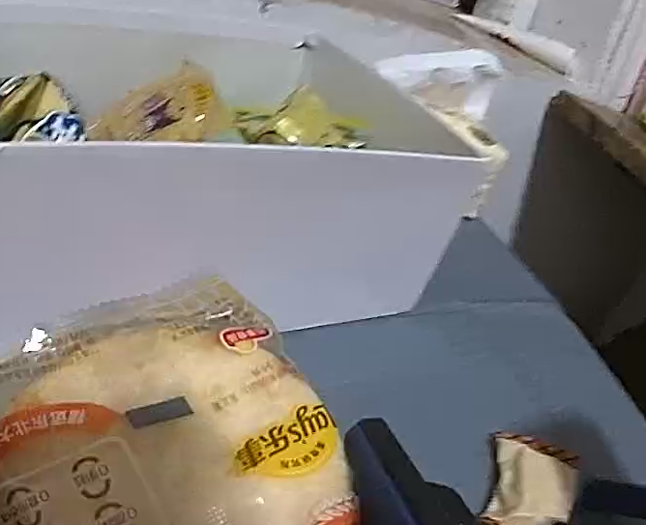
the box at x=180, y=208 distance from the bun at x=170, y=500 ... 6.4 inches.
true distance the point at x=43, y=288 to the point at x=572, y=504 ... 12.1 inches.
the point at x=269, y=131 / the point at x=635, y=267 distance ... 47.0 inches.
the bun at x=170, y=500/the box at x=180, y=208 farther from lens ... The box.
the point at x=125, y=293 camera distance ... 10.0 inches.
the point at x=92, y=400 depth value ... 4.2 inches.
